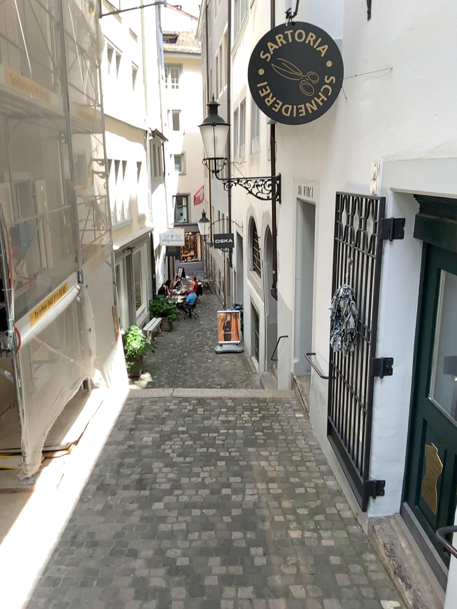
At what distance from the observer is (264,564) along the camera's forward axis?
3.14 m

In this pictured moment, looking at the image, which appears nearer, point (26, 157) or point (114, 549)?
point (114, 549)

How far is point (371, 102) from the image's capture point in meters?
3.09

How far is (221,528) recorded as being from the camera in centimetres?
355

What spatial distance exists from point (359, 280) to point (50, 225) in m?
2.94

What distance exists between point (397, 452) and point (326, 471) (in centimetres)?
132

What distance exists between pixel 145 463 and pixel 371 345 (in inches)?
98.1

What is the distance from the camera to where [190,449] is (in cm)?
491

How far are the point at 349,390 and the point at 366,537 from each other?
0.99m

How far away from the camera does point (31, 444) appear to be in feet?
14.1

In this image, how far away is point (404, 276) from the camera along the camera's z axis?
299cm

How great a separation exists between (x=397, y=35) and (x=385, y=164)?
635 millimetres

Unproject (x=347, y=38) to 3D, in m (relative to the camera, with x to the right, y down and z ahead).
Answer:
(0.81, -1.83, 3.51)

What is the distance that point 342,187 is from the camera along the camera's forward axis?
3.93 metres

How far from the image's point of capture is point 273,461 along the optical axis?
465 centimetres

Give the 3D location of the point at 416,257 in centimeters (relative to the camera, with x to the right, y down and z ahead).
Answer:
(109, -27, 296)

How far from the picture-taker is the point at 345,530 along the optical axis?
137 inches

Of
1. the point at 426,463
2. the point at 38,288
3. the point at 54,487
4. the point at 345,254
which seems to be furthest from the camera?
the point at 38,288

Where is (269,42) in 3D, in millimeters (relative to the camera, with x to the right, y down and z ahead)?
(244, -1606, 3143)

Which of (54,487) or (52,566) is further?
(54,487)

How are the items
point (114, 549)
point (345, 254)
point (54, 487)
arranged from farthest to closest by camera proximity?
point (54, 487) > point (345, 254) > point (114, 549)

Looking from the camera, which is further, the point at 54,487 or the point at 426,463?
the point at 54,487

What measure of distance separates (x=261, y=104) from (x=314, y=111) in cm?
33
